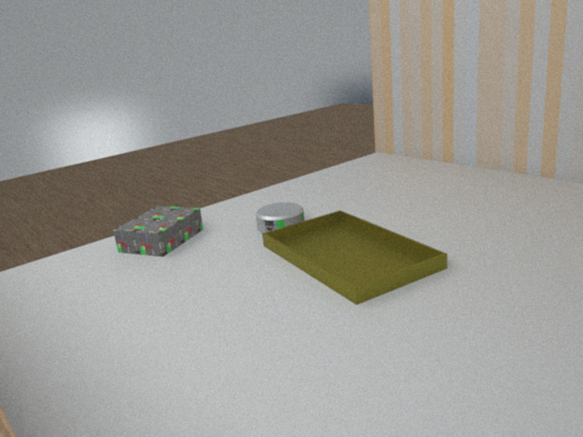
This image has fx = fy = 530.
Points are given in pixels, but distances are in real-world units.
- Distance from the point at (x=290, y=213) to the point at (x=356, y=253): 16.0 centimetres
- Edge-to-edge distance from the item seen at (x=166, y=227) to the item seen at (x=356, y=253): 14.8 centimetres
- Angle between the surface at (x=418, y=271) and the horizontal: 90°
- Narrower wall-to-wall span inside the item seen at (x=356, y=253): 14.8 centimetres
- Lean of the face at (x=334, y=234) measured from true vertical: 90°
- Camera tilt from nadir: 70°
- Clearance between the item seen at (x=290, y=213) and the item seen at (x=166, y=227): 10.4 centimetres
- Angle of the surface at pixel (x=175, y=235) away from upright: 0°
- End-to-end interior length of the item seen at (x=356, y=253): 24.6 centimetres
